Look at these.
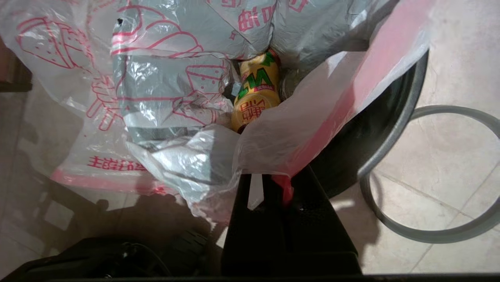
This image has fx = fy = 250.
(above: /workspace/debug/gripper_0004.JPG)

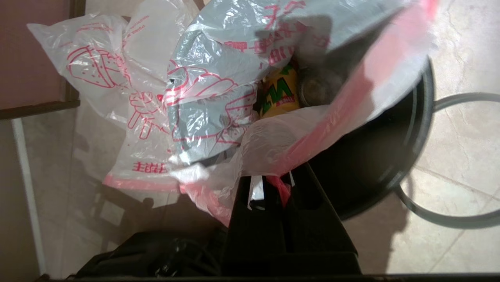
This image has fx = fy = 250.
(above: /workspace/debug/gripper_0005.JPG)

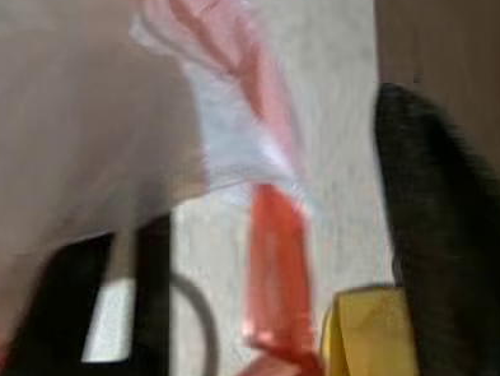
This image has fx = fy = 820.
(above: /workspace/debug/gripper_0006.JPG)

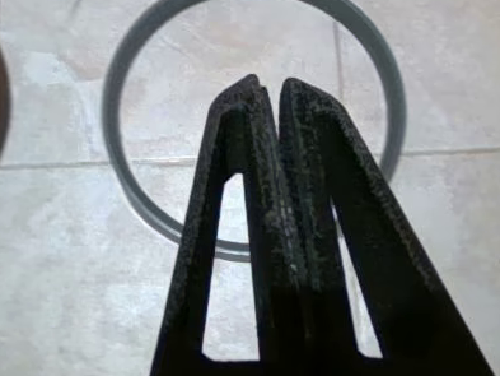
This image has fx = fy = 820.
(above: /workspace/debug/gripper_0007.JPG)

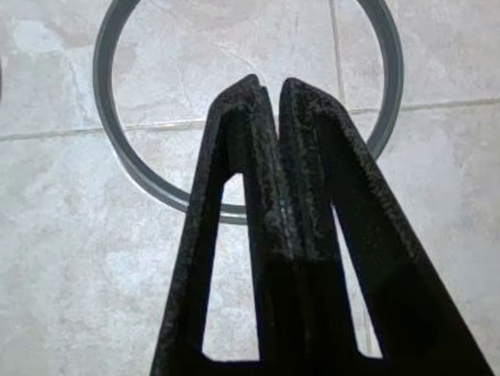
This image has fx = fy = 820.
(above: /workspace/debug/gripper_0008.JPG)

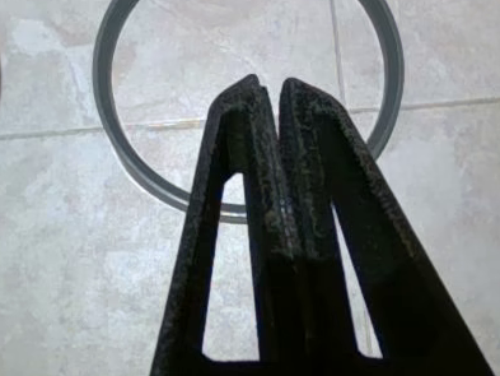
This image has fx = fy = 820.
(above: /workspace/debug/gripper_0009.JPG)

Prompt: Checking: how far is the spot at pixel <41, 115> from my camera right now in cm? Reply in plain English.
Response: Roughly 68.4 cm.

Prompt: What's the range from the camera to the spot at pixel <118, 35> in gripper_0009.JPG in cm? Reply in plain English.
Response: I'd estimate 69.5 cm.

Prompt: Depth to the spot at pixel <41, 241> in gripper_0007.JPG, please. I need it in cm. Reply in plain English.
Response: Depth: 68.3 cm.

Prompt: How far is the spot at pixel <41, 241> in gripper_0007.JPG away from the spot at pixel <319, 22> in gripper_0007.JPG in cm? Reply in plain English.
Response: Looks like 30.7 cm.

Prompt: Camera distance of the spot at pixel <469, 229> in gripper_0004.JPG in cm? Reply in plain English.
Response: The depth is 46.3 cm.

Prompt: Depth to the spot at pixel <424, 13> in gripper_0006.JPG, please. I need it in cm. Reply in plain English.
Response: The spot at pixel <424, 13> in gripper_0006.JPG sits about 41.3 cm away.

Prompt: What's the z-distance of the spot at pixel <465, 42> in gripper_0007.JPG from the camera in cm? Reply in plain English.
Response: The depth is 72.0 cm.

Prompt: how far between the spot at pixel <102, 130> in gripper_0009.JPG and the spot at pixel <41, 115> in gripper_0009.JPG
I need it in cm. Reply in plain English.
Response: They're about 5.4 cm apart.

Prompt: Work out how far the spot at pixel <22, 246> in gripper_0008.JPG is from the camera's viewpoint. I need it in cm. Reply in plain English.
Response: Depth: 66.7 cm.

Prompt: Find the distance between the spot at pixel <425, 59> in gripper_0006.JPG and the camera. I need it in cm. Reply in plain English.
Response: Roughly 41.6 cm.

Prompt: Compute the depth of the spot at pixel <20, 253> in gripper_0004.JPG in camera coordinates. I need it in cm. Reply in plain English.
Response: Approximately 68.2 cm.

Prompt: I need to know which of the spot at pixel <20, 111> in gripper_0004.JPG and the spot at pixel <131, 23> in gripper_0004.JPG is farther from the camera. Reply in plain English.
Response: The farther one is the spot at pixel <20, 111> in gripper_0004.JPG.

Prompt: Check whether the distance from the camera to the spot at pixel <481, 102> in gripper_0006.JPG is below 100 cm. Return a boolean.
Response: True

